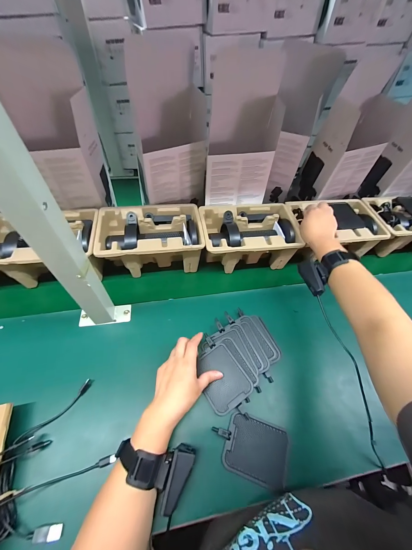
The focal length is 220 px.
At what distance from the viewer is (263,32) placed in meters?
0.560

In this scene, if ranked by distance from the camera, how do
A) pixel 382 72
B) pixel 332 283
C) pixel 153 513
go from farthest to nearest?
pixel 382 72 > pixel 332 283 > pixel 153 513

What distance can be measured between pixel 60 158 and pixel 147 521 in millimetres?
578

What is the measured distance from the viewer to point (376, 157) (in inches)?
22.14

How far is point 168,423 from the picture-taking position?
12.24 inches

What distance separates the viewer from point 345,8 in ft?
1.770

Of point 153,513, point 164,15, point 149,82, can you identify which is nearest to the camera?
point 153,513

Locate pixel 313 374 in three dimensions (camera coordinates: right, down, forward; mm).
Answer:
(219, 202, 441)

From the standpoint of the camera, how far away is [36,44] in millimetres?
506

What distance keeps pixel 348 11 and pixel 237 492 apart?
1.056 m

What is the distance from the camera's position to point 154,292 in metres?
0.566

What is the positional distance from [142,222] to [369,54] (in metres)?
0.832

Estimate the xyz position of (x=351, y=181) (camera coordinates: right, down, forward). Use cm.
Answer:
(40.6, -26.0, 60.4)

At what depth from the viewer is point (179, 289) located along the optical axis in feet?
1.880

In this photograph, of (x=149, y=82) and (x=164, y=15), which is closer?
(x=149, y=82)

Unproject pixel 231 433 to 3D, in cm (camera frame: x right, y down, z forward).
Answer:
(4.1, 25.7, 35.3)

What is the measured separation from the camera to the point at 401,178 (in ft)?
1.978

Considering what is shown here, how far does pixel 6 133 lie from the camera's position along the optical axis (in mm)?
181

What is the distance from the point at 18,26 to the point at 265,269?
813 millimetres

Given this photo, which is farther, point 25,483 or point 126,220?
point 126,220

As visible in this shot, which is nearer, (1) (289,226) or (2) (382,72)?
(1) (289,226)

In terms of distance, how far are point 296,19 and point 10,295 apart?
987 millimetres

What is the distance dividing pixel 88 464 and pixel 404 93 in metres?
1.270
